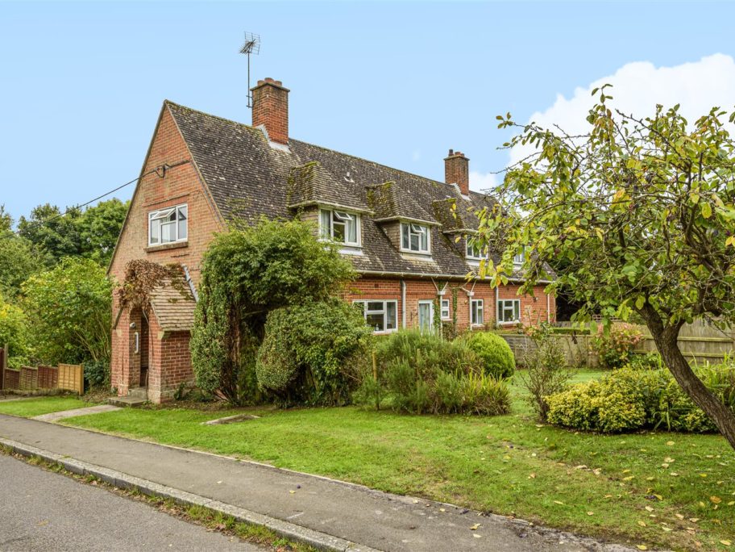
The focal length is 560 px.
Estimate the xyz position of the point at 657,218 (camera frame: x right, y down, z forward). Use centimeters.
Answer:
(297, -59, 572)

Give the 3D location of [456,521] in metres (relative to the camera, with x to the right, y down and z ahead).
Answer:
(0.92, 2.53, 5.78)

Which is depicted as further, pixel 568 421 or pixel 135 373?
pixel 135 373

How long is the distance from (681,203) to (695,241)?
706 millimetres

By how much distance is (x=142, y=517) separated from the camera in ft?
21.7

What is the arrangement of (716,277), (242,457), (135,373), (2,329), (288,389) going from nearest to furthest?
1. (716,277)
2. (242,457)
3. (288,389)
4. (135,373)
5. (2,329)

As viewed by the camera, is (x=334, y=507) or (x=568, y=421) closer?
(x=334, y=507)

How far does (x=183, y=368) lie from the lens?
15.4m

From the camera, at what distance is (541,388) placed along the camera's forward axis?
32.2 ft

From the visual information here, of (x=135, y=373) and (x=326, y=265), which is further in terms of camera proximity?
(x=135, y=373)

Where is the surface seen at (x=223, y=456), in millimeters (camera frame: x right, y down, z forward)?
(-2269, 2841, 8878)

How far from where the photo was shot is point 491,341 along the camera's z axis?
14.9 m

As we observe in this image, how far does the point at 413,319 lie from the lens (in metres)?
21.6

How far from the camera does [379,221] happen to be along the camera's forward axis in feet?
72.6

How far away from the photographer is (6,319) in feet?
77.6

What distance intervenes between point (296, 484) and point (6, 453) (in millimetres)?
6850

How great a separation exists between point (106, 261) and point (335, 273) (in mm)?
31090

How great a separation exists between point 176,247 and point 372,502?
46.1ft

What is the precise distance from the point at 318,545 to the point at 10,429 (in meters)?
10.3

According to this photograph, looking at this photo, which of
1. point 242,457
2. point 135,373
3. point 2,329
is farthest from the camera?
point 2,329

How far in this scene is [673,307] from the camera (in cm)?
639

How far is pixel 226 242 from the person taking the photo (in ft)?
46.1

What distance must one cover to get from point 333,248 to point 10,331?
1688 cm
